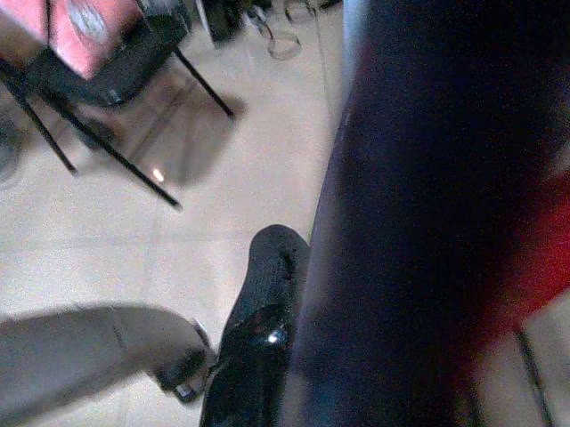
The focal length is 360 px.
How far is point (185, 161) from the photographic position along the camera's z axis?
111.0 cm

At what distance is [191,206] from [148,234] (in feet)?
0.463

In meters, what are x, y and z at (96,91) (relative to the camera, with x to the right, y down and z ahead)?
(-0.412, -0.258, 0.774)

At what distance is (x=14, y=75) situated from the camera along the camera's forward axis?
0.840 meters

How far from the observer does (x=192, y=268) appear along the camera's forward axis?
91.7 cm

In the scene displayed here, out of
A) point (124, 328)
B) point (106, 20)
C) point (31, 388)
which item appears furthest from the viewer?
point (106, 20)

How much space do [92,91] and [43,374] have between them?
0.662 metres

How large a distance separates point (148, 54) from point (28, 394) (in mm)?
737

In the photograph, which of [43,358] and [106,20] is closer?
[43,358]

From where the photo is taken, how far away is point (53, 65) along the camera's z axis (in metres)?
0.835

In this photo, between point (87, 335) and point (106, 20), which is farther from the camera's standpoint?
point (106, 20)

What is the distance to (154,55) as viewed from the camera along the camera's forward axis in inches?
32.23

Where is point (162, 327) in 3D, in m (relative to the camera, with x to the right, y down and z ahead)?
(-0.159, 0.153, 0.461)

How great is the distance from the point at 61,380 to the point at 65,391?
0.012 meters

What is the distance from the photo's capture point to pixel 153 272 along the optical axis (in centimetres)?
93.1

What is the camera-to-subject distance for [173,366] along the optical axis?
0.484m

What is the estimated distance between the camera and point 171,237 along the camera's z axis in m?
0.975

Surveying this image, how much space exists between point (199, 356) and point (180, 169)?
68.5cm

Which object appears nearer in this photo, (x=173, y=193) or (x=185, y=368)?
(x=185, y=368)

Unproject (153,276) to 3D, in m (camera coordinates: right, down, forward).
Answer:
(-0.343, 0.173, 0.925)

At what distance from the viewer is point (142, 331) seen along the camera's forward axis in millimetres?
417

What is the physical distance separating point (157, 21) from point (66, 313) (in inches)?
30.53

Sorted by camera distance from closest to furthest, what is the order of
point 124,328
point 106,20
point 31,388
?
point 31,388
point 124,328
point 106,20
